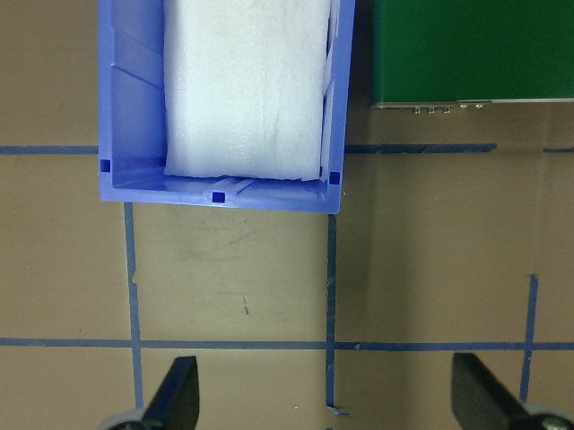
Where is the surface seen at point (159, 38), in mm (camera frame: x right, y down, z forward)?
(-132, -180, 421)

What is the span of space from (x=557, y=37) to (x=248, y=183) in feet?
1.054

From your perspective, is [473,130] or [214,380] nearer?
[473,130]

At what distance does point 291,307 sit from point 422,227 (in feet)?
0.596

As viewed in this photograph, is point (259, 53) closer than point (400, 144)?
Yes

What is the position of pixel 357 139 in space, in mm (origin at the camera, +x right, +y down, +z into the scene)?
(77, -88, 471)

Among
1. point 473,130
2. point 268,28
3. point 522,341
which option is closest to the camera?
point 268,28

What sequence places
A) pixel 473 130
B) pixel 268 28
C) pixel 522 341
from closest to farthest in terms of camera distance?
pixel 268 28, pixel 473 130, pixel 522 341

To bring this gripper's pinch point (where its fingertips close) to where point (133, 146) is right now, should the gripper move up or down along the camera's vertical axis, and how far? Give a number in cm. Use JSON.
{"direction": "up", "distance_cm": 12.2}

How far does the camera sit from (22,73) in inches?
18.43

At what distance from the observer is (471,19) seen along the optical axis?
1.254 ft

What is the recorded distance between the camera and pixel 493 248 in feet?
1.598

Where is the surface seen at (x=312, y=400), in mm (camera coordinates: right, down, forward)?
(29, 231, 521)

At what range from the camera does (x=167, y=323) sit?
1.671 feet

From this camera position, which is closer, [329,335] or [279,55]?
[279,55]

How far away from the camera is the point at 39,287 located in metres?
0.506

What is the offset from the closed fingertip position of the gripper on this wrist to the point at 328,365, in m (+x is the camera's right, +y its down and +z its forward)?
(0.036, 0.127, 0.353)

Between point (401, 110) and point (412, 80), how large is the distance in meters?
0.076

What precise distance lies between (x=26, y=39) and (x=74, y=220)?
20.9 centimetres

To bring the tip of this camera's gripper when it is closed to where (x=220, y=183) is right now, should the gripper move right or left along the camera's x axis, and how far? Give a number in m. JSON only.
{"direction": "left", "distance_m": 0.083}

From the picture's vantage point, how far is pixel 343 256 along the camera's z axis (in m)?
0.492

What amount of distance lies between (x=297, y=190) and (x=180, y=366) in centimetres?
27.9

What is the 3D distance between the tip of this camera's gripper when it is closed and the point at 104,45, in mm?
302

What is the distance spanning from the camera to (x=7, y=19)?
0.459 meters

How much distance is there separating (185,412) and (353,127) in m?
0.390

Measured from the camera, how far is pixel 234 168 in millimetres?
445

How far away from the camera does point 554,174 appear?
1.553 ft
